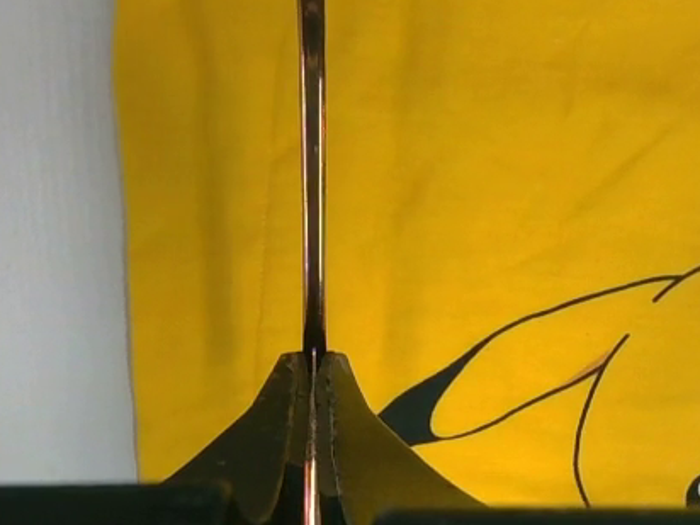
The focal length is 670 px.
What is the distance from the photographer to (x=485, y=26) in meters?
0.186

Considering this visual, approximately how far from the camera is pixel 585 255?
0.216 m

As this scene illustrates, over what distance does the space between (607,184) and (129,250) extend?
0.149 meters

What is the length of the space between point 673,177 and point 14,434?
0.239 metres

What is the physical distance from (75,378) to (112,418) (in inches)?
0.82

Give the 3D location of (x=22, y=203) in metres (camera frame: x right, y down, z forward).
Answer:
(-0.100, -0.018, 0.198)

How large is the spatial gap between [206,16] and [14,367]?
0.444ft

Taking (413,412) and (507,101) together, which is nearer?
(507,101)

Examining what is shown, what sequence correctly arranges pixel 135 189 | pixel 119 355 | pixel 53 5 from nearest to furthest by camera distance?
1. pixel 53 5
2. pixel 135 189
3. pixel 119 355

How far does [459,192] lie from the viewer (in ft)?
0.672

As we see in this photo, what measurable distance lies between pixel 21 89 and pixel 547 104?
0.495 ft

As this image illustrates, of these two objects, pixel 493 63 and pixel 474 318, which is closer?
pixel 493 63

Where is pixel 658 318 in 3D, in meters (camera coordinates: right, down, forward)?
(0.103, 0.019, 0.227)

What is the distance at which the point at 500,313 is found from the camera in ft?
0.731

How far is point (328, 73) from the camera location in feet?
0.617

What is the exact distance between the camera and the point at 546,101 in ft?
0.641

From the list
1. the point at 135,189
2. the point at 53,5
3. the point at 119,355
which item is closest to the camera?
the point at 53,5

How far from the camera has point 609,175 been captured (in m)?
0.206

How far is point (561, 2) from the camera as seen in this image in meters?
0.185

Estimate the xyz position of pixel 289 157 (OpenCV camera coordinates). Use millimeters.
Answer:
(-18, -31, 197)

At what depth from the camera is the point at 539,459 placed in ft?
0.818

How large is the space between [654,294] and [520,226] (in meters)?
0.053

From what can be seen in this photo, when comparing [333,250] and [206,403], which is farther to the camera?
[206,403]
